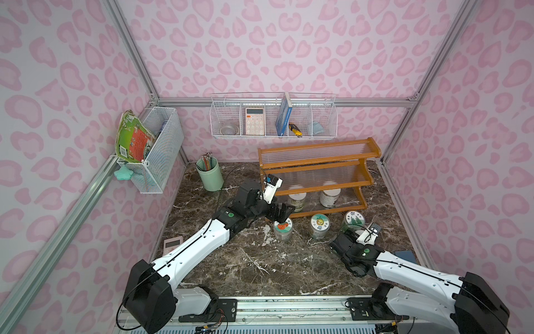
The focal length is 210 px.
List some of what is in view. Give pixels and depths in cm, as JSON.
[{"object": "white mesh side basket", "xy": [150, 175], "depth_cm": 73.8}, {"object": "mint green star toy", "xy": [123, 173], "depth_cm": 63.7}, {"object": "blue book", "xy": [285, 111], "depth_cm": 87.3}, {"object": "coloured pencils bundle", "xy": [207, 157], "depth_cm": 100.8}, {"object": "green red snack bag", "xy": [134, 142], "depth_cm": 75.1}, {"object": "white pink calculator", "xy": [255, 124], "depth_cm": 96.1}]
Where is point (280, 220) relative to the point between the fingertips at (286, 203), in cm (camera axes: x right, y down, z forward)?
-2.4, 4.4, -8.8
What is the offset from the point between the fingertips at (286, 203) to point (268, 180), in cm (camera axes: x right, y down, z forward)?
-6.1, -8.7, -9.5
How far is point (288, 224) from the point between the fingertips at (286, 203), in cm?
14.3
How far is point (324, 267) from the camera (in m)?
0.850
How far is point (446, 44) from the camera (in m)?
0.786
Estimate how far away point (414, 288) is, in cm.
50.4
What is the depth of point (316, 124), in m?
1.031
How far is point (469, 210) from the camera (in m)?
0.747
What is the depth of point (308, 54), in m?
0.848
